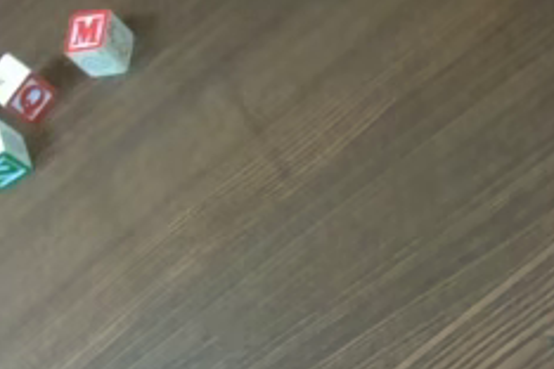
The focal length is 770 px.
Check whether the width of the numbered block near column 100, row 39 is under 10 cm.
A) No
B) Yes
B
